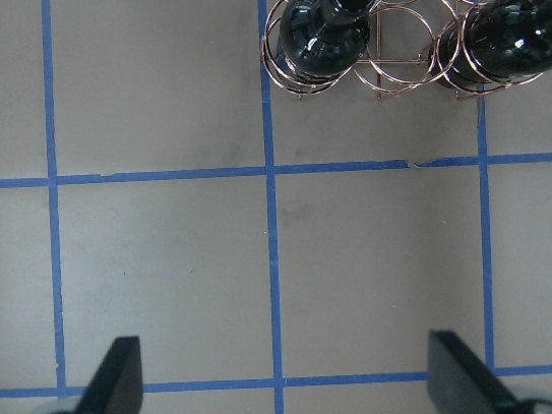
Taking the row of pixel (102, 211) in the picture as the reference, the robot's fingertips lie below it.
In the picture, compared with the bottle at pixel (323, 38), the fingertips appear lower.
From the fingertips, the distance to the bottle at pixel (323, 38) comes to 23.9 centimeters.
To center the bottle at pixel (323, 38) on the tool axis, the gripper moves 4.3 centimeters right and 13.6 centimeters up.
